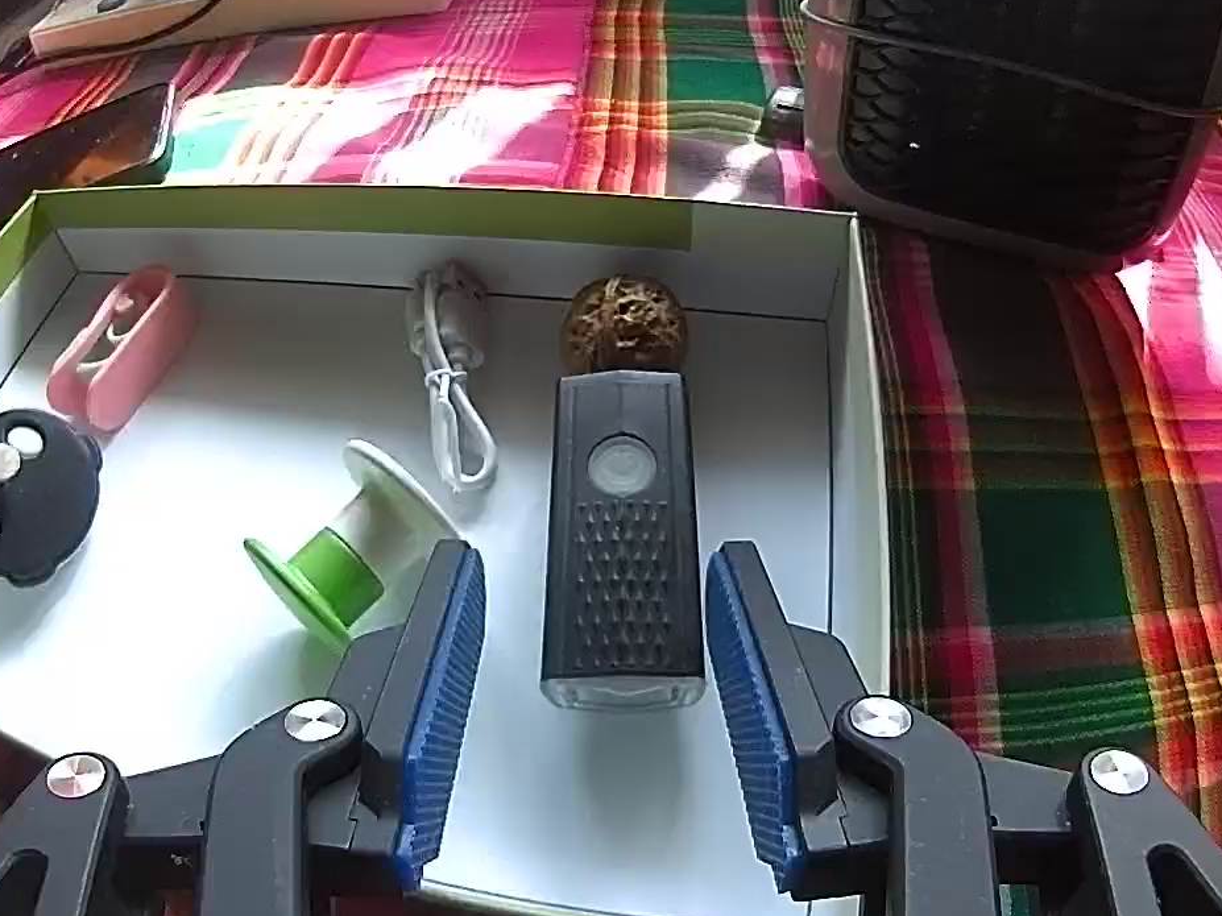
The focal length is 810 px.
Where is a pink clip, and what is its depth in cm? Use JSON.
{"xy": [143, 324], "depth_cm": 19.1}
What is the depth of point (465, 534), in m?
0.167
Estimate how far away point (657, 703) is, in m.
0.133
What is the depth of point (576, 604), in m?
0.133
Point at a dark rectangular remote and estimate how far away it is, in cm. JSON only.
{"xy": [626, 580], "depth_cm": 13.5}
